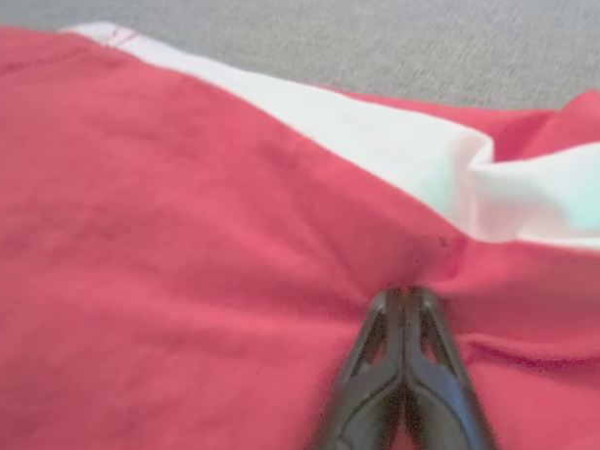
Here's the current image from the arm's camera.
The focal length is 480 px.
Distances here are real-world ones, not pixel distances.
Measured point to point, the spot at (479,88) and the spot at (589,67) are 3.9 centimeters apart.
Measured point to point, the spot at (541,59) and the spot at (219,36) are 12.2 centimeters apart.
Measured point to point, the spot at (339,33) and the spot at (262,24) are 3.3 centimeters apart.
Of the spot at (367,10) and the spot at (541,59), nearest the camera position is the spot at (541,59).
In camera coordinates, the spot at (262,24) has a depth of 20.6 centimeters.
